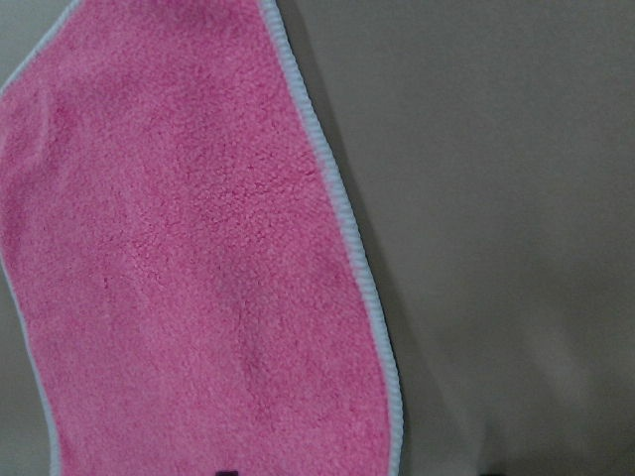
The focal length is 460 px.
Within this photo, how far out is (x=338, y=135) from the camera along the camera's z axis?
15.5 centimetres

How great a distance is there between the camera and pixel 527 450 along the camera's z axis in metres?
0.137

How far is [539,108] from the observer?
0.405 ft

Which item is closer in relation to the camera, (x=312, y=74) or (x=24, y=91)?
(x=312, y=74)

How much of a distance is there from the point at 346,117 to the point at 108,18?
0.130 metres

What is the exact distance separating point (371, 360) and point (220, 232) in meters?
0.078

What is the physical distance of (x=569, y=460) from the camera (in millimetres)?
131

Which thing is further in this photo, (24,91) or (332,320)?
(24,91)

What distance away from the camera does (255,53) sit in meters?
0.166

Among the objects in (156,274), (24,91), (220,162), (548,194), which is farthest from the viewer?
(24,91)

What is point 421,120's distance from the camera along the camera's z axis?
0.140 meters

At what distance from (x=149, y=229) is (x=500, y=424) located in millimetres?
161

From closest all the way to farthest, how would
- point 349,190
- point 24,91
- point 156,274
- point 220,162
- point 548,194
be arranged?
point 548,194 < point 349,190 < point 220,162 < point 156,274 < point 24,91

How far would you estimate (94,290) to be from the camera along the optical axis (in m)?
0.237

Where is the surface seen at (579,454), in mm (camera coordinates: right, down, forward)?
(74, 62, 129)

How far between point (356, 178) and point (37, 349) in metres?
0.237

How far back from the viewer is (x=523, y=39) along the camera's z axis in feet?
0.403

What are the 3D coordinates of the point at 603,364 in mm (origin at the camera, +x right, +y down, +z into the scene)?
(77, 35, 123)

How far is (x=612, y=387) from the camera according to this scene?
123 mm

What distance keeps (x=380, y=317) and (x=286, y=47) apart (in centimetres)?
9.9

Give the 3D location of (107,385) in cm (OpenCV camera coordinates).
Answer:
(-11.1, 7.9, 24.2)
